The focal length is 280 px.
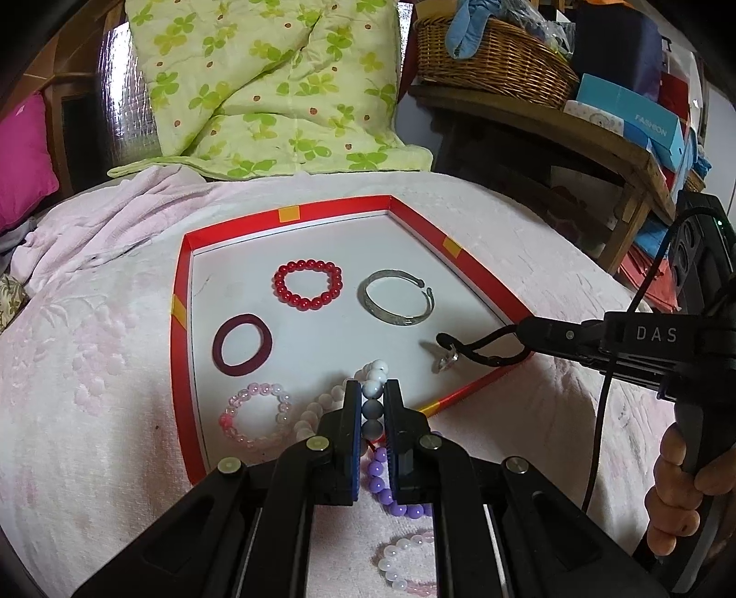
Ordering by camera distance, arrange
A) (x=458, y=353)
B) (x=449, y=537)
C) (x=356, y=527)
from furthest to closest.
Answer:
1. (x=458, y=353)
2. (x=356, y=527)
3. (x=449, y=537)

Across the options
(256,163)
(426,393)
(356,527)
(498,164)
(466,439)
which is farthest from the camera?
(498,164)

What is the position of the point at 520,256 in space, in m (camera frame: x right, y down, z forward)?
(0.218, -0.084, 0.354)

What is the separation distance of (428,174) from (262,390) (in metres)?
0.625

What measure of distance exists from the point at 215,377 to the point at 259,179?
0.467 metres

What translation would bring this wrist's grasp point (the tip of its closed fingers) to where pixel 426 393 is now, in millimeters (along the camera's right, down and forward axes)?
(40, 18, 52)

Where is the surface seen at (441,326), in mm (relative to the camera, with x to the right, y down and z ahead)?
(61, 9, 227)

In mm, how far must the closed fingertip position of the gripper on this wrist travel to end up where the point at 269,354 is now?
91

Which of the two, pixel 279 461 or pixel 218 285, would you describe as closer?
pixel 279 461

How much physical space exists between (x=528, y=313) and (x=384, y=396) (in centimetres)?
16.9

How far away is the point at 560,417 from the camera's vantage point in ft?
0.567

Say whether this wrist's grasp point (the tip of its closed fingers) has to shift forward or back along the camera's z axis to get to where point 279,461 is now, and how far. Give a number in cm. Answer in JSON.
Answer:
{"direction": "back", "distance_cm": 6.0}

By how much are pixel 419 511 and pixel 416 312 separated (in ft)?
0.507

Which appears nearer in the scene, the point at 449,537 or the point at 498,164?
the point at 449,537

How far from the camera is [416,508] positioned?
125 millimetres

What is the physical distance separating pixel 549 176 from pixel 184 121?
1.085 meters

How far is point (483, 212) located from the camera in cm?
45.5

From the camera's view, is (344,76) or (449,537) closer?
(449,537)

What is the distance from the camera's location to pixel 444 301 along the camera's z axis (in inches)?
9.85

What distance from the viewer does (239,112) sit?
548 mm

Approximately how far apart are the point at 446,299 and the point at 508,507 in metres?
0.212

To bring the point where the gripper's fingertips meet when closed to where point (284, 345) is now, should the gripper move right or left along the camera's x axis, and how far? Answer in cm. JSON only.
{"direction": "left", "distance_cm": 6.0}

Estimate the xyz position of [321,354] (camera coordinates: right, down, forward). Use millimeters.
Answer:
(-32, 27, 196)

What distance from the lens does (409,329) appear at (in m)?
0.221

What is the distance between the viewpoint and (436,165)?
3.368 ft

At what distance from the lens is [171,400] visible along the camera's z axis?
0.161m

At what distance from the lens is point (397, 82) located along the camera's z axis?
2.174 feet
